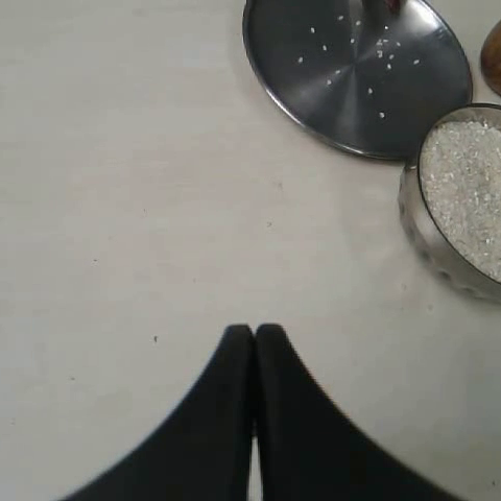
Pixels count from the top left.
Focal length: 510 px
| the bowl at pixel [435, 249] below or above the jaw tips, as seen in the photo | Above. |
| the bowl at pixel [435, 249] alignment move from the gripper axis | Right 11.5 centimetres, then down 5.4 centimetres. |
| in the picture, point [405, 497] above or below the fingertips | Below. |
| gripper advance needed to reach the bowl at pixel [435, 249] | 19.4 centimetres. |
